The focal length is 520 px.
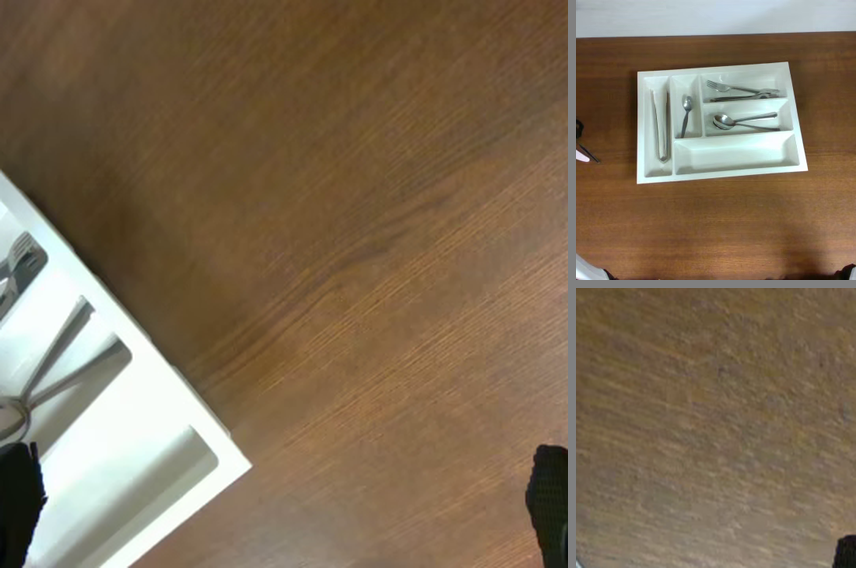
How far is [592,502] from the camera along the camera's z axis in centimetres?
14.9

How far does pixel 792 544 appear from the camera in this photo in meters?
0.183

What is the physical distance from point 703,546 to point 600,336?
0.073 meters

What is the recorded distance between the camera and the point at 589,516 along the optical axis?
0.487ft

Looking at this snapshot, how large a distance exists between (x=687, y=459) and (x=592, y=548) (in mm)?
39

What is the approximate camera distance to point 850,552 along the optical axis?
0.311 feet

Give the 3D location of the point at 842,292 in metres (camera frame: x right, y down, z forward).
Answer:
(0.045, -0.049, 0.189)

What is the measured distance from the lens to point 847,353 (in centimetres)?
19.1

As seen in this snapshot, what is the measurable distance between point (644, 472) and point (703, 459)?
2.0 centimetres

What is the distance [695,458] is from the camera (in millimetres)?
164

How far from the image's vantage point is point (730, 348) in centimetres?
16.8

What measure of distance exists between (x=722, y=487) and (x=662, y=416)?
0.102 ft

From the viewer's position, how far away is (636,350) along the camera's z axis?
0.153 m

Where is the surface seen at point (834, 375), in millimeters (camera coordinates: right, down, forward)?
(41, -19, 189)

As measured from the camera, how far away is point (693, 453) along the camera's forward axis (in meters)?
0.164

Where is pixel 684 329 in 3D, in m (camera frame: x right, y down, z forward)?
(-0.010, -0.031, 0.160)
